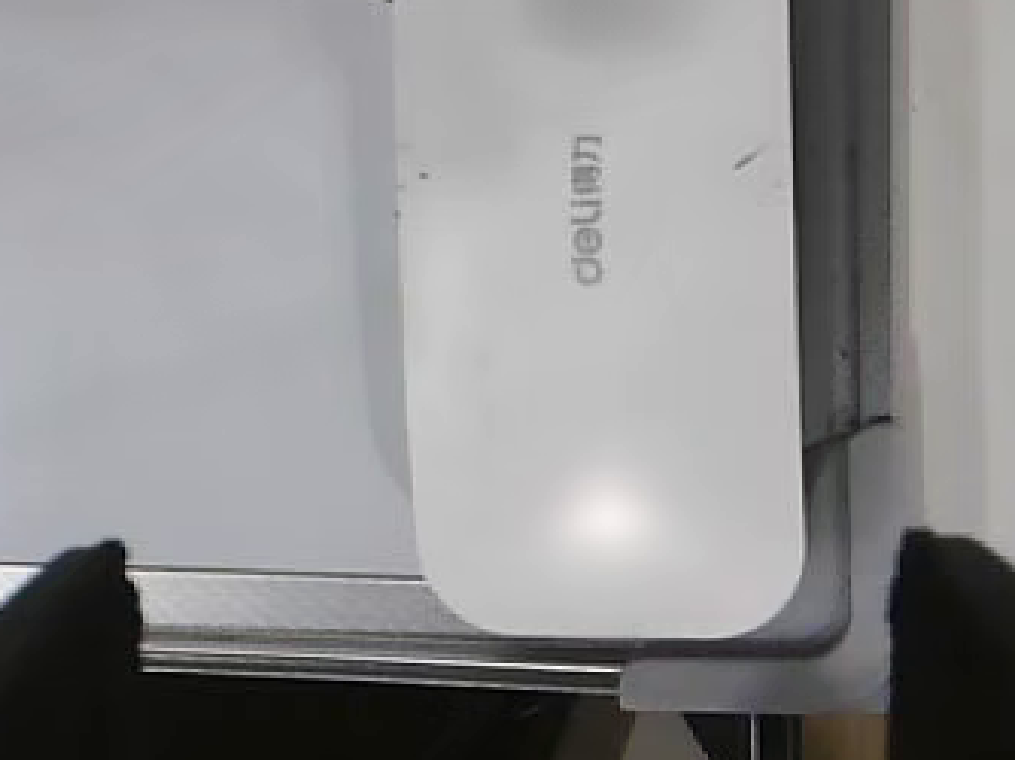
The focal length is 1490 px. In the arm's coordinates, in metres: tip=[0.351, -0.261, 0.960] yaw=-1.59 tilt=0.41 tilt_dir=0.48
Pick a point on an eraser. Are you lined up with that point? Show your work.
Eraser: pixel (594, 217)
Where the gripper would land: (634, 440)
Gap right in the image ≈ -0.006 m
Gap up in the image ≈ 0.034 m
Image right, in the arm's axes = (cos(yaw), sin(yaw)) = (cos(-1.59), sin(-1.59)) = (-0.019, -1.000)
Image up, in the arm's axes = (-sin(yaw), cos(yaw)) = (1.000, -0.019)
Move = gap right × image right + gap up × image up = -0.006 × (-0.019, -1.000) + 0.034 × (1.000, -0.019) = (0.034, 0.005) m
Target = tip + move = (0.351, -0.261) + (0.034, 0.005) = (0.385, -0.256) m
Distance to move = √(0.034² + 0.005²) = 0.034 m
Lined up (within 0.02 m)? 0.034 ≥ 0.02, so no
